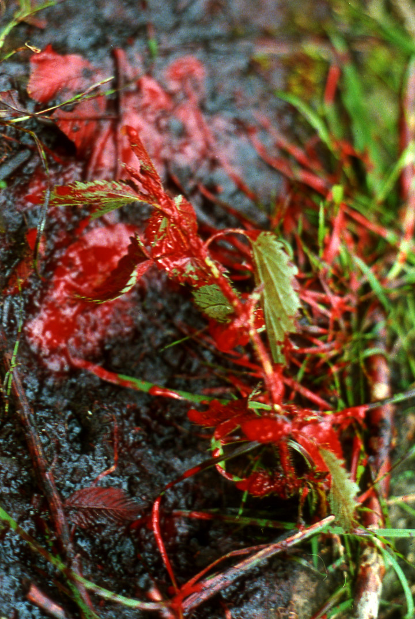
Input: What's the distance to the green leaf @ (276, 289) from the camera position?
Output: About 24.8 centimeters.
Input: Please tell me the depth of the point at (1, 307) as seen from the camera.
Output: 27.7 centimeters.
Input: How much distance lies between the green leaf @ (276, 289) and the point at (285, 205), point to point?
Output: ~13.7 centimeters
